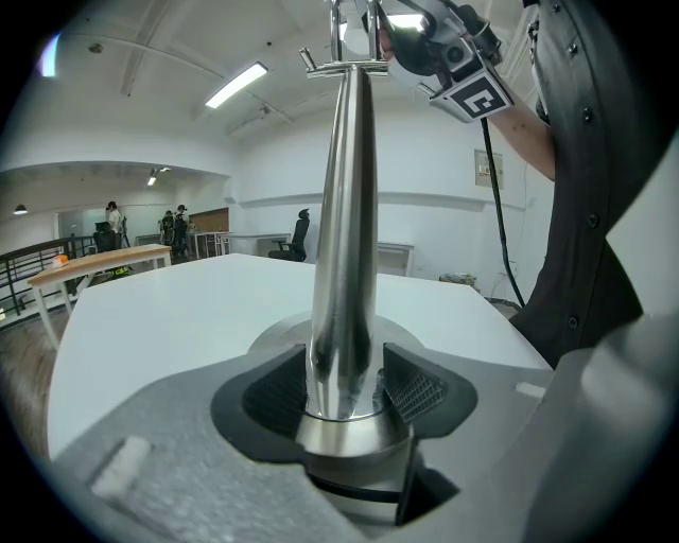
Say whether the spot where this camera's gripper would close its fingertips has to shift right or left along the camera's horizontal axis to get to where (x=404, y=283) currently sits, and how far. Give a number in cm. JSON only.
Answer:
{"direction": "right", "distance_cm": 15.2}

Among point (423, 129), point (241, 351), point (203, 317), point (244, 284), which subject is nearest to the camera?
point (241, 351)

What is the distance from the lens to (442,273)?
2.148 meters

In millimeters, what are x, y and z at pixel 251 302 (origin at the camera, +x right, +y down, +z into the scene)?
(-161, 66, 262)

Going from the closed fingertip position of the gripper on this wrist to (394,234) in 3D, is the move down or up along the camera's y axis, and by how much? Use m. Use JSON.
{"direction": "up", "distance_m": 0.523}

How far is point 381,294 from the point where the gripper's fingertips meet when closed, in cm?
22.5

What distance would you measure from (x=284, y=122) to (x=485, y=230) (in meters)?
3.962

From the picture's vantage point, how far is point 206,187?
3.501 metres

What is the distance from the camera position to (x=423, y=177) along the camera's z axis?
6.273 feet

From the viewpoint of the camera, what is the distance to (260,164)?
2804 mm

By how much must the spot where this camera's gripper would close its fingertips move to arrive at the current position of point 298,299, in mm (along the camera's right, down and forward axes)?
(-88, 9, 180)

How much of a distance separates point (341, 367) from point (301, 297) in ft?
0.763

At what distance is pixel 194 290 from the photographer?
281 millimetres

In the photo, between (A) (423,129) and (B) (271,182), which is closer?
(A) (423,129)

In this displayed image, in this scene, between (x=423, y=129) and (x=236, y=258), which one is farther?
(x=423, y=129)

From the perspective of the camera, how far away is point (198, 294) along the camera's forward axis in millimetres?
265

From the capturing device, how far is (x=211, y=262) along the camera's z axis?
499mm

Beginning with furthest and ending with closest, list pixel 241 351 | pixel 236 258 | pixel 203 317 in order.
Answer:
1. pixel 236 258
2. pixel 203 317
3. pixel 241 351

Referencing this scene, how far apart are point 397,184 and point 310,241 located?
173.1cm

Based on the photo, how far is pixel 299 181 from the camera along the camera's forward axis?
8.523ft

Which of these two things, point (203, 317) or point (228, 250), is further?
point (228, 250)

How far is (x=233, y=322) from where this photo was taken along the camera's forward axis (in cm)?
20.2

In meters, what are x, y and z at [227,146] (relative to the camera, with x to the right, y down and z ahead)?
(-2.575, -2.708, 2.646)

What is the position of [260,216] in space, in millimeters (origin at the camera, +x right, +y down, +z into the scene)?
(-1752, -1071, 3165)

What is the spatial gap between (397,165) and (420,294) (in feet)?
7.667

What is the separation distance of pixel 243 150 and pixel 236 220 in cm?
168.8

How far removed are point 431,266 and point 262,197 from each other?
3375 millimetres
